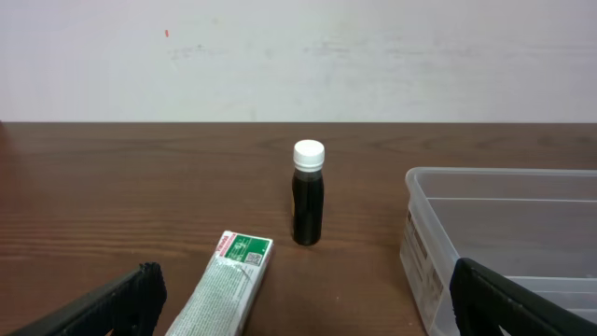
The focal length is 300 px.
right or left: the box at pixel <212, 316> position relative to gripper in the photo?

left

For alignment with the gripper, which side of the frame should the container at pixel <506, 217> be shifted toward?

left

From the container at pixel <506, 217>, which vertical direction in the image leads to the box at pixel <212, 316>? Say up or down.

down

